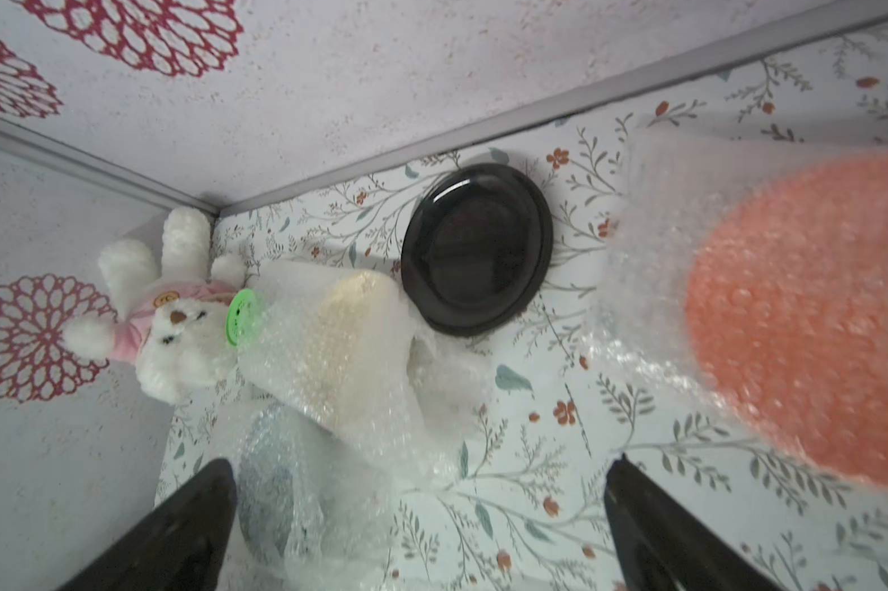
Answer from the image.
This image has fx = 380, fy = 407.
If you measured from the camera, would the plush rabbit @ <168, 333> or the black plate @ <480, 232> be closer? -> The black plate is closer.
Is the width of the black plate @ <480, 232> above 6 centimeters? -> yep
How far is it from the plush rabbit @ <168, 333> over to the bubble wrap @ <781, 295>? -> The distance is about 57.9 centimeters.
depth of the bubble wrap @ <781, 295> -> The bubble wrap @ <781, 295> sits about 20.4 centimeters away.
